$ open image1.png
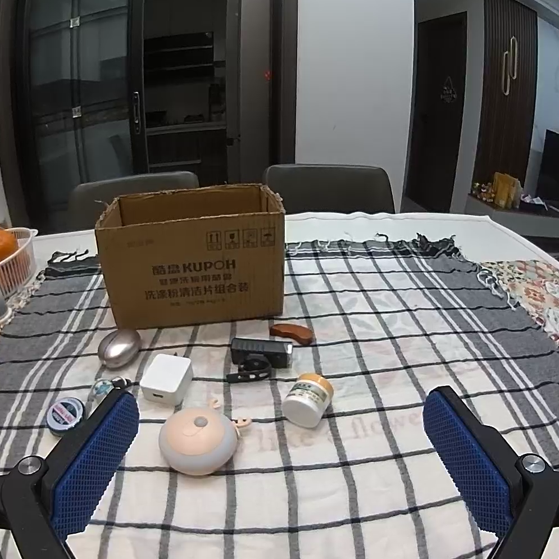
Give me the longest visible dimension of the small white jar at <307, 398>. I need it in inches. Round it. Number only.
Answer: 2
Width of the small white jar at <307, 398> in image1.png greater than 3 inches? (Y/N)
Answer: N
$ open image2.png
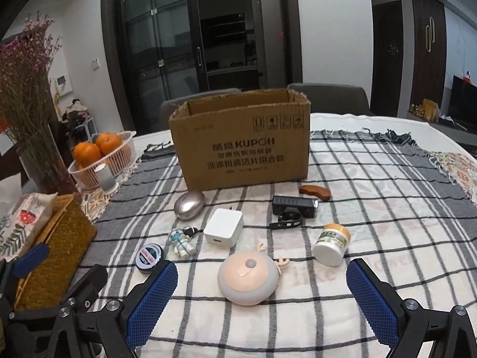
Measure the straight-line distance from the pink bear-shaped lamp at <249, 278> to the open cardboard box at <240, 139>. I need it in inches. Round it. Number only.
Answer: 8
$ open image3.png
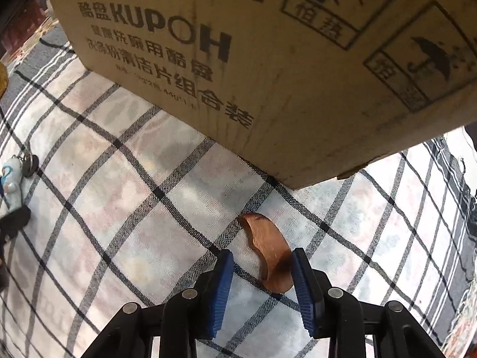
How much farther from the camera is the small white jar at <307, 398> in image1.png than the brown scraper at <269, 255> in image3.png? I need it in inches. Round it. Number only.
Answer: 7
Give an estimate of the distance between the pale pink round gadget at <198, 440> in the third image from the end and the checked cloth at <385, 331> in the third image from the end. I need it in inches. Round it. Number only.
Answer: 11
